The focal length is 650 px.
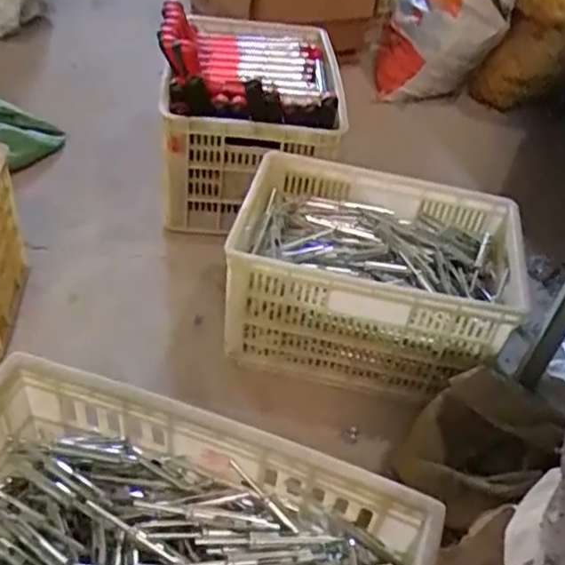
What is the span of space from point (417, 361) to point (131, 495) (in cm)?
52.8

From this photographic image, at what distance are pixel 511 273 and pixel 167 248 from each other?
0.655 meters

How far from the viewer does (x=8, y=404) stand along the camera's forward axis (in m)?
0.719

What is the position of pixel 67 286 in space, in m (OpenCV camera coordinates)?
(-0.440, 0.008, 1.326)

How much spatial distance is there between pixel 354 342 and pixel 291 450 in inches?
15.61

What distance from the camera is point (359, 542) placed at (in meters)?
0.709

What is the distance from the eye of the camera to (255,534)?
0.695m

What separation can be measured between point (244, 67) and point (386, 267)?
1.759ft

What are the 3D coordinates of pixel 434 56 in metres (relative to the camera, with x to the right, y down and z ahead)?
(0.436, -0.647, 1.843)

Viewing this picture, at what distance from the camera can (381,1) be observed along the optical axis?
2061 mm

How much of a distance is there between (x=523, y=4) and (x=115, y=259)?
50.66 inches

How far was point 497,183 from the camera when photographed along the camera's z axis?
2154 millimetres

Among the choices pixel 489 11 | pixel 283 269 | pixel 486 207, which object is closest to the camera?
pixel 283 269

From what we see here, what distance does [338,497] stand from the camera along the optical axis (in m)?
0.706

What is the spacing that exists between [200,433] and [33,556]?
0.668ft

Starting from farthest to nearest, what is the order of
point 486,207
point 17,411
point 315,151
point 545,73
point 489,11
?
point 545,73 > point 489,11 > point 315,151 > point 486,207 > point 17,411

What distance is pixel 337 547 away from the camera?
701mm

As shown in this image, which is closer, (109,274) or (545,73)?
(109,274)

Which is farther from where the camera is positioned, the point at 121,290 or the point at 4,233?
the point at 121,290

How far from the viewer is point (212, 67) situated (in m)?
1.281

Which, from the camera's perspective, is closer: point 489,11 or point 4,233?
point 4,233

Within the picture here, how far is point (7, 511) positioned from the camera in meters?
0.704

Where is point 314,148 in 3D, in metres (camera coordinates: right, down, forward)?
(0.063, -0.265, 1.281)
